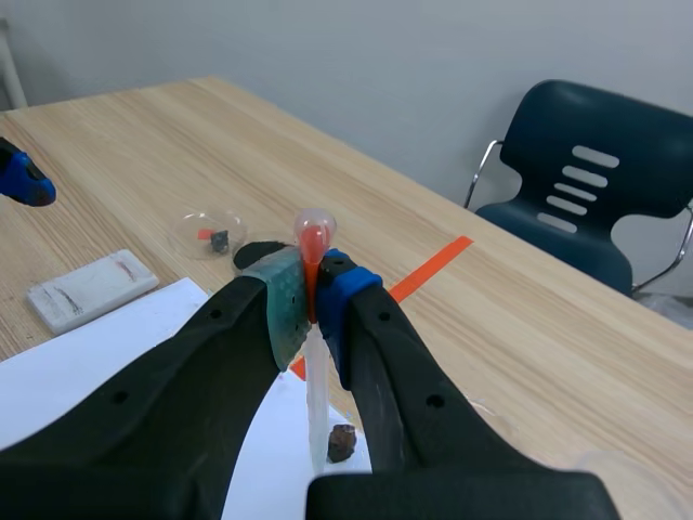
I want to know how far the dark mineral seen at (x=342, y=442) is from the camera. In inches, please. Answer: 13.0 inches
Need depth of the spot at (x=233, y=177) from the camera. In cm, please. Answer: 63.0 centimeters
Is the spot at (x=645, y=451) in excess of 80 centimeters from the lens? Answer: No
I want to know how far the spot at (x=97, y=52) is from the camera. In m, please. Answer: 1.162 meters
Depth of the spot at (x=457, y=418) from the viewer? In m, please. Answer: 0.063 meters
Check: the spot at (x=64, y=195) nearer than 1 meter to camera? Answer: Yes
